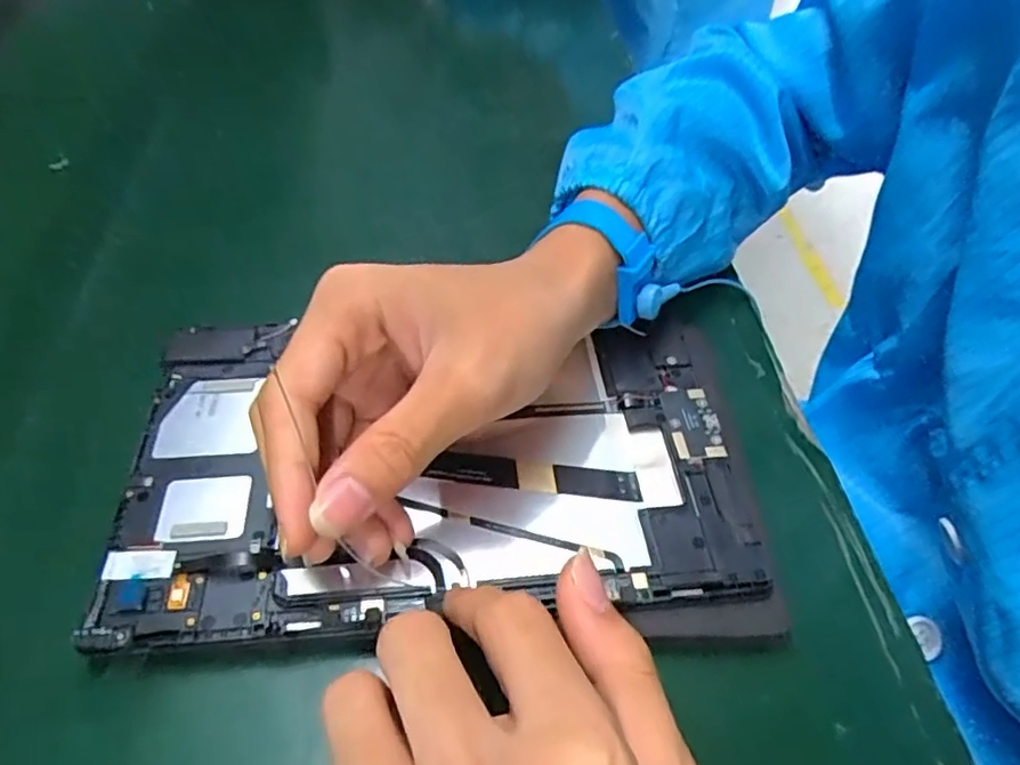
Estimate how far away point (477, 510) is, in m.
0.27
